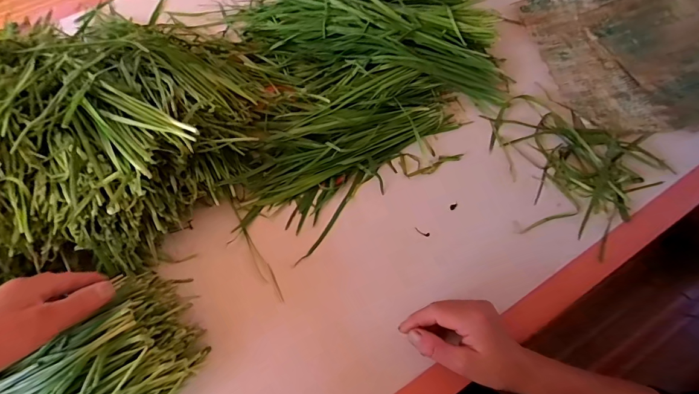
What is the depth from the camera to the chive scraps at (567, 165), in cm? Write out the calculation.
Opposite edges: (481, 115), (663, 182)
Physical span parallel to the image plane ≈ 24.6 cm
Span in the image = √((663 − 481)² + (182 − 115)²) = 194 px
Focal length ≈ 370 px
Depth = focal length × physical span / span in the image = 370 × 24.6 / 194 = 46.9 cm
